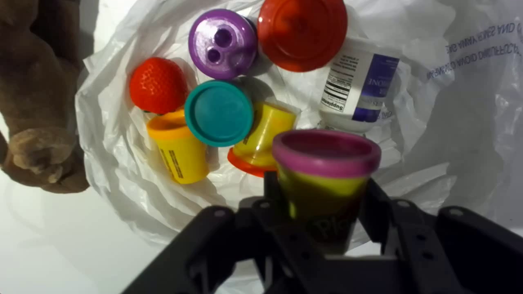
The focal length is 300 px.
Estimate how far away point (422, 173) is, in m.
0.23
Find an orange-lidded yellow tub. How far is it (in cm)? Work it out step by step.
Location: (184, 152)
Endpoints: (163, 114), (199, 181)
Size in pixels = √((199 - 163)² + (181 - 114)²) = 76 px
Physical size ≈ 6.4 cm
Distance from the camera = focal length × physical size / size in pixels = 300 × 6.4 / 76 = 25.3 cm
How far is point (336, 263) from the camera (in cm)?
9.0
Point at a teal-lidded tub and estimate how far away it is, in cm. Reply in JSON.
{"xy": [219, 113], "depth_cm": 22.2}
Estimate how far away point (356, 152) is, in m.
0.17
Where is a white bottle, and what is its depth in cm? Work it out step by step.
Location: (355, 87)
Endpoints: (327, 76), (385, 97)
Size in pixels = √((385 - 327)² + (97 - 76)²) = 62 px
Physical size ≈ 4.5 cm
Distance from the camera = focal length × physical size / size in pixels = 300 × 4.5 / 62 = 21.8 cm
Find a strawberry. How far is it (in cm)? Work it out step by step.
Location: (157, 86)
Endpoints: (129, 95), (184, 76)
Size in pixels = √((184 - 129)² + (95 - 76)²) = 58 px
Physical size ≈ 4.4 cm
Distance from the camera = focal length × physical size / size in pixels = 300 × 4.4 / 58 = 22.8 cm
